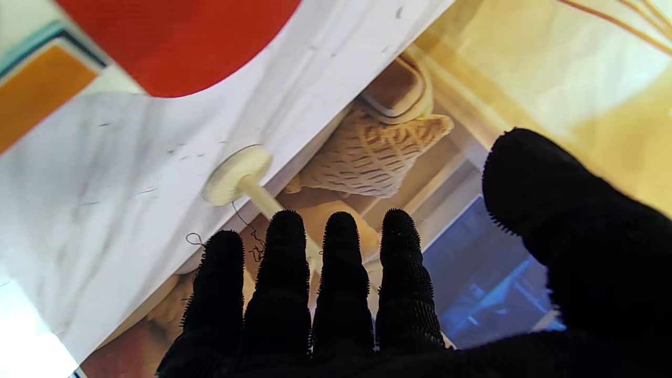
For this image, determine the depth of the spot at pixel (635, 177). 48.4cm
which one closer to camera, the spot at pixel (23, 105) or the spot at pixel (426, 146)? the spot at pixel (23, 105)
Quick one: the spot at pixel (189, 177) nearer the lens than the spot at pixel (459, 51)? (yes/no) yes
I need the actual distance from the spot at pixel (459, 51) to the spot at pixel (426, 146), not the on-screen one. 20.1cm
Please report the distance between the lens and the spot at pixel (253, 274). 55.1cm
